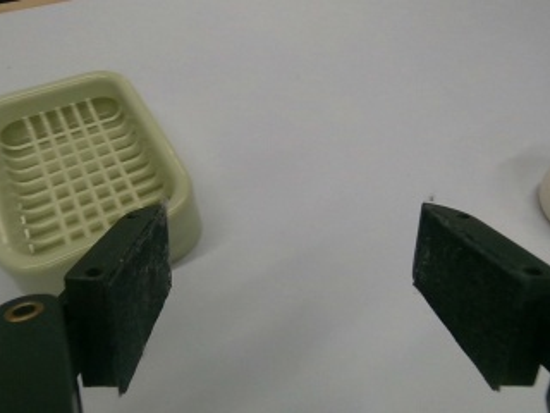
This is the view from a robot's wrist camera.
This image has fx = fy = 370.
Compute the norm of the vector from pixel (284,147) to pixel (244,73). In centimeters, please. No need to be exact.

8 cm.

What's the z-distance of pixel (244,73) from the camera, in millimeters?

280 mm.

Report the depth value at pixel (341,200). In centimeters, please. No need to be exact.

21 cm.

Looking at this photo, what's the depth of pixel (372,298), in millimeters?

174 mm.

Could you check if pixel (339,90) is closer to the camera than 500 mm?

Yes.

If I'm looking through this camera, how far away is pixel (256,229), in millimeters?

193 mm.

